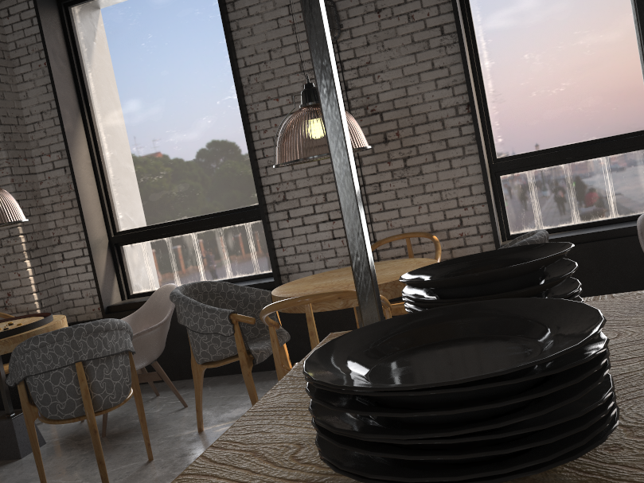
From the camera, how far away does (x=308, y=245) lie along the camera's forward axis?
527 centimetres

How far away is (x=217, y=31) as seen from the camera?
18.3 ft

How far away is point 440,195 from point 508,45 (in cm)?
115

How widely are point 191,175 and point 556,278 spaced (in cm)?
501

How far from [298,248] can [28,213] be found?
2.28 metres

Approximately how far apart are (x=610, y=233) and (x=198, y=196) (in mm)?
3135

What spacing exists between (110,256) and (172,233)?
599 mm

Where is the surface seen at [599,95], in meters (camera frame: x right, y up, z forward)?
(1.88, 0.99, 4.85)

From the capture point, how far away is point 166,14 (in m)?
5.67

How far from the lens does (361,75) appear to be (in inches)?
196

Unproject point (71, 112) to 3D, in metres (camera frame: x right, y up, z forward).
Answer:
(-2.08, 1.07, 5.78)

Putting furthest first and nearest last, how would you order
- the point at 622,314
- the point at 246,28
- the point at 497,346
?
the point at 246,28 → the point at 622,314 → the point at 497,346

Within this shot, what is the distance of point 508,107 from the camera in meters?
5.02

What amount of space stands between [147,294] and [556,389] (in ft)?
18.6

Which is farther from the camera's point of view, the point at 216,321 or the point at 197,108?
the point at 197,108

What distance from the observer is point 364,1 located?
491 cm

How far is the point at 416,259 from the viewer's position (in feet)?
13.5

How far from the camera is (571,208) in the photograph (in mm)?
4995

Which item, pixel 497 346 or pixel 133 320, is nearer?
pixel 497 346

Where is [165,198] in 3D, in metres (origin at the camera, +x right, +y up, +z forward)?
(-1.32, 0.36, 5.89)

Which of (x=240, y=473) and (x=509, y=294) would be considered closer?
(x=240, y=473)

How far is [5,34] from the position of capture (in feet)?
19.0

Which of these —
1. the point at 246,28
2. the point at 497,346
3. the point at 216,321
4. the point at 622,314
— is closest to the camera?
the point at 497,346
